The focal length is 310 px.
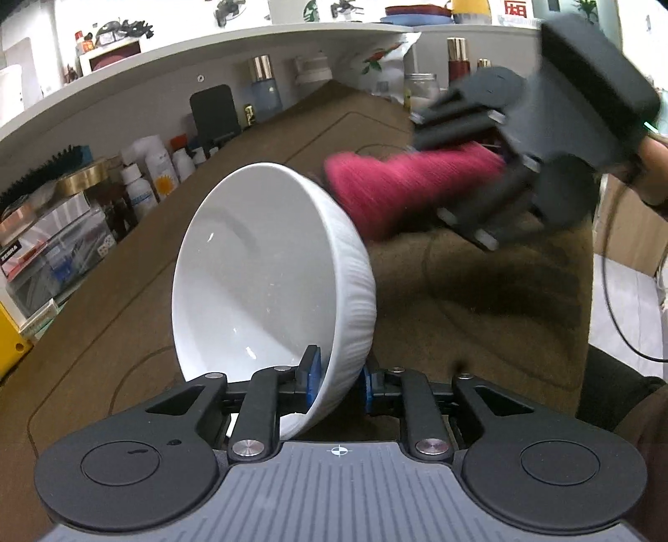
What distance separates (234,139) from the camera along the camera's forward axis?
0.413 meters

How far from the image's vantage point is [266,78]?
493 mm

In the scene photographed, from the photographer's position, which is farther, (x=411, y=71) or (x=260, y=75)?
(x=411, y=71)

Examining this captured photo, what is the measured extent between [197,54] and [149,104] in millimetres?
135

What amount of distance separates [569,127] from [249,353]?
0.227 meters

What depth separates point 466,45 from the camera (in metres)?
0.469

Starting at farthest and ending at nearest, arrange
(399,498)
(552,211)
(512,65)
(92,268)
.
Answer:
(512,65) → (92,268) → (552,211) → (399,498)

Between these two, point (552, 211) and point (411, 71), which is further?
point (411, 71)

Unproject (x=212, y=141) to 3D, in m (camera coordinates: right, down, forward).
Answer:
(-0.186, -0.204, 0.394)

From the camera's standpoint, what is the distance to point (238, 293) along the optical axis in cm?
16.2

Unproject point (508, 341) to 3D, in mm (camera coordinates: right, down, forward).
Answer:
(105, 37, 172)

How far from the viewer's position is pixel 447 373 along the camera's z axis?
16.3cm

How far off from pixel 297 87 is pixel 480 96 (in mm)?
551

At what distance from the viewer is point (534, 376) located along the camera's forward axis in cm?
15.1

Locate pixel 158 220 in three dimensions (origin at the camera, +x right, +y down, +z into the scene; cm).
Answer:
(-21.6, -7.3, 32.2)

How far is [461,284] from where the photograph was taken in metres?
0.215

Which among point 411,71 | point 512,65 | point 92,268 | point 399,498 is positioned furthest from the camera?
point 411,71

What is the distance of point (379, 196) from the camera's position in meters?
0.156

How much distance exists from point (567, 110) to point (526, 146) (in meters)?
0.041

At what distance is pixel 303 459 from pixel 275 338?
108 millimetres

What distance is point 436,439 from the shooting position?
0.203ft

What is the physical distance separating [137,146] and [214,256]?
35.1 cm

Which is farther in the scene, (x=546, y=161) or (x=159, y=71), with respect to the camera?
(x=159, y=71)
